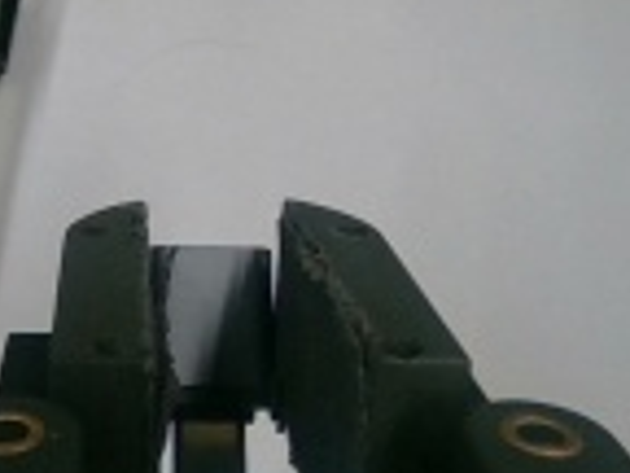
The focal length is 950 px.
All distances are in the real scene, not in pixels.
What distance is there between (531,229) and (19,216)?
12.3 cm

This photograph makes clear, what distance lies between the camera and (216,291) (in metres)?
0.096

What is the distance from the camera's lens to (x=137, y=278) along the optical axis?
87mm

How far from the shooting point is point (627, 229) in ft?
0.788

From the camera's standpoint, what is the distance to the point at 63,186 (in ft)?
0.754

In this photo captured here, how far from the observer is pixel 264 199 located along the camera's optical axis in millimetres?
234

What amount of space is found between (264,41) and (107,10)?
4.3 centimetres

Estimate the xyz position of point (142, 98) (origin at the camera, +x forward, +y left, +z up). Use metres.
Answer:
(0.240, 0.045, 0.035)

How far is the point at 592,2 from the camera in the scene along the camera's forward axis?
261 mm

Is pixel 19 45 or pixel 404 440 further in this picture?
pixel 19 45

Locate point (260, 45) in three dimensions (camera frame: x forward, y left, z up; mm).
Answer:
(248, 15, 49)

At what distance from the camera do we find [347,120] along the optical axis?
24.3cm

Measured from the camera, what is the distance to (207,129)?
0.783 ft

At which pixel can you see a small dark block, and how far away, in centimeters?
(212, 321), 9.4 centimeters

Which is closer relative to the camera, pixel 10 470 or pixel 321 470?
pixel 10 470

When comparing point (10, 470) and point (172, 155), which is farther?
point (172, 155)

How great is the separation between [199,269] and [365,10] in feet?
0.562
